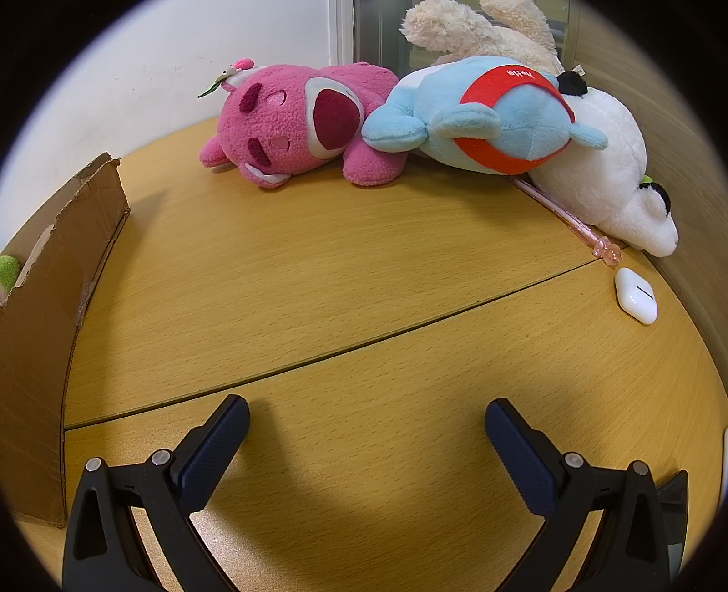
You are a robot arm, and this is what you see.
> i need the depth for the pink bear plush
(in inches) Leave out the unit. Answer 'N/A' if you can't see it.
7.0
> The spot at pixel 314,195 from the spot at pixel 393,99, distance, in inches? Leave out the unit.
4.4
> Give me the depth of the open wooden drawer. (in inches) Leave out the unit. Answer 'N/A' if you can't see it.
N/A
> What's the z-distance of the spot at pixel 361,165 from the camera, in inches? Leave out the unit.
8.4
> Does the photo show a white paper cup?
no
> Point to the pink pen. Answer 'N/A' if you can't see it.
568,218
